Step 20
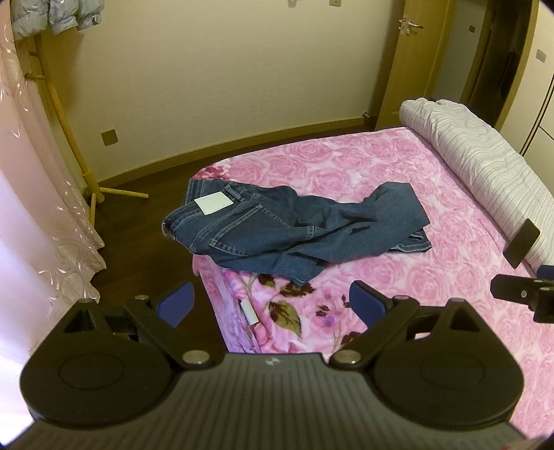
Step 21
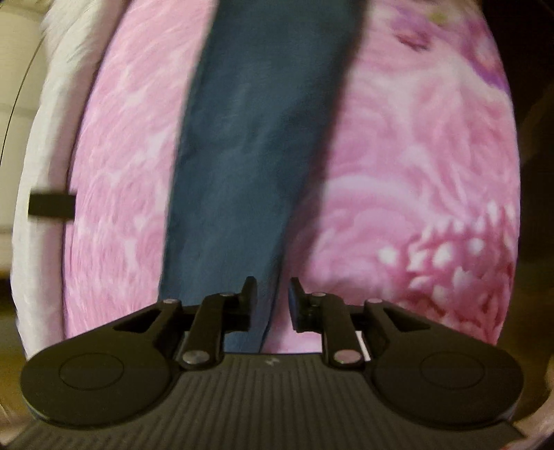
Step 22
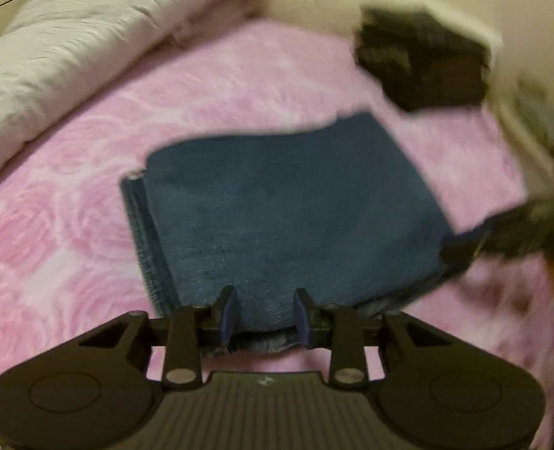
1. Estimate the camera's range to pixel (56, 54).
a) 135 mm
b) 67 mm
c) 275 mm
c)
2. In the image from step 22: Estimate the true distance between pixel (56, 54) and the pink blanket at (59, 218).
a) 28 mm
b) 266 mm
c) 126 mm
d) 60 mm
b)
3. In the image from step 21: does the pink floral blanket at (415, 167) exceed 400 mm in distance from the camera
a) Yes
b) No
b)
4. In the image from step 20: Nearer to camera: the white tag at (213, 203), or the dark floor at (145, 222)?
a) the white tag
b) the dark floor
a)
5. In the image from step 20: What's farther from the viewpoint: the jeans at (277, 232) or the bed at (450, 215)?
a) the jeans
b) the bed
b)
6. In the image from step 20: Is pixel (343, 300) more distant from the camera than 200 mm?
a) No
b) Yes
b)
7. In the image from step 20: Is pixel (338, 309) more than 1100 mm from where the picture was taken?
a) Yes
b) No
b)
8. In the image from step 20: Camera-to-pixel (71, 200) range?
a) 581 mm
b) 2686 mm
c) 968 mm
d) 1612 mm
c)
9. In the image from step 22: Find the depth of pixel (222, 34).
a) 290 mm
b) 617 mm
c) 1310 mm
b)
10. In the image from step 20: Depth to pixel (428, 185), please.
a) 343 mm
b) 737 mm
b)
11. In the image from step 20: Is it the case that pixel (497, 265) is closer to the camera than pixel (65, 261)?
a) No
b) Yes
b)
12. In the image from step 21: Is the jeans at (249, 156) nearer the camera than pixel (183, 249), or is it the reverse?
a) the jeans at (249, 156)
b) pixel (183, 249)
a)
